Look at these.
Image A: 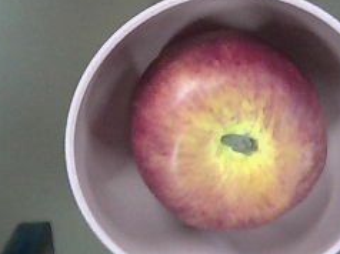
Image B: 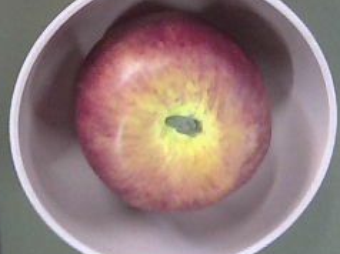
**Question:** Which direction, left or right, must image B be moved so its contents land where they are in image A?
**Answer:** right

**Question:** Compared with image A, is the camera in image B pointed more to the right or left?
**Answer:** right

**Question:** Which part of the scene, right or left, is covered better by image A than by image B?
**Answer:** left

